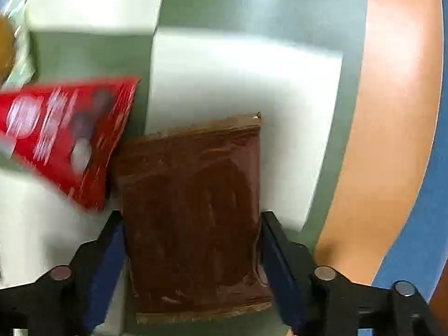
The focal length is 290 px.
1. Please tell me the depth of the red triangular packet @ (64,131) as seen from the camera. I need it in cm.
I'd estimate 11.5 cm.
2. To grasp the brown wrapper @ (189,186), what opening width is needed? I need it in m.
0.055 m
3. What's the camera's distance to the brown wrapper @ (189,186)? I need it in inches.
It's 4.2 in away.
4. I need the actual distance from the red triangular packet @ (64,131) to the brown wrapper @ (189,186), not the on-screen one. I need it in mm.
59 mm or so.
